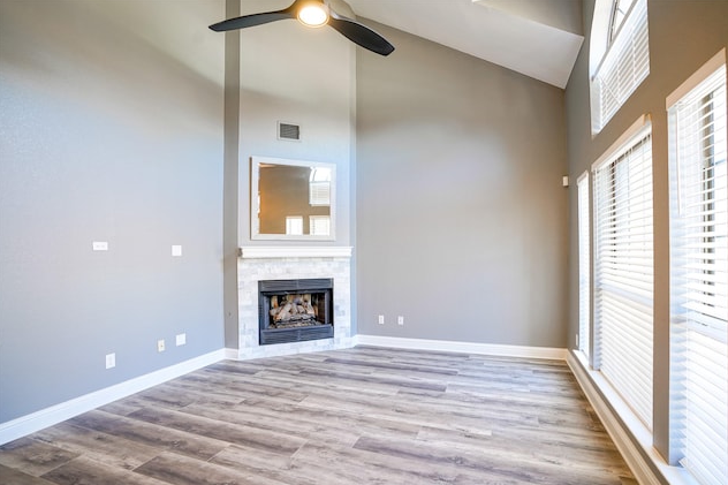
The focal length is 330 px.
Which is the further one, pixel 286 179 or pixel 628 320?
pixel 286 179

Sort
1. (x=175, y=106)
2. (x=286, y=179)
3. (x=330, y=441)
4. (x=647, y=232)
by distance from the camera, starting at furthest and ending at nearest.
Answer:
(x=286, y=179), (x=175, y=106), (x=330, y=441), (x=647, y=232)

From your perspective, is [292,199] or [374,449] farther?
[292,199]

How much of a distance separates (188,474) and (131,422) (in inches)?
37.3

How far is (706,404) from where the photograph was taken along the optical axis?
1366 mm

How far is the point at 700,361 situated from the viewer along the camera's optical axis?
1.40 m

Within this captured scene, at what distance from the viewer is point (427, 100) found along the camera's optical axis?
171 inches

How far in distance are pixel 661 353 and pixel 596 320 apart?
129cm

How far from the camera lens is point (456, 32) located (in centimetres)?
383

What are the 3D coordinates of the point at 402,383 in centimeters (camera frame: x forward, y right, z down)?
(325, 38, 137)

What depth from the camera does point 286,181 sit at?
4160 millimetres

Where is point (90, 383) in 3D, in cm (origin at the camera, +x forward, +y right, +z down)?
(273, -223, 115)

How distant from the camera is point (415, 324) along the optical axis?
4368 millimetres

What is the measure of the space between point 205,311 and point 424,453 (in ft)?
9.20

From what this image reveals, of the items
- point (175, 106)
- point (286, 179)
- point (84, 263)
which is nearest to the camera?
point (84, 263)

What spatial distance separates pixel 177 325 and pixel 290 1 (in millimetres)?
4113

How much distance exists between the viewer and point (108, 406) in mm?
2797

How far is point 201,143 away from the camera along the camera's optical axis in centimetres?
376

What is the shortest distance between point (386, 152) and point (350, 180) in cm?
61

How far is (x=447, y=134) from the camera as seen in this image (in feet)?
14.0

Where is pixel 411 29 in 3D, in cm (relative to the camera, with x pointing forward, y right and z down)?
(426, 61, -272)

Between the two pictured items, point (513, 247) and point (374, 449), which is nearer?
point (374, 449)

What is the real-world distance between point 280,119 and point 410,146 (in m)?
1.69
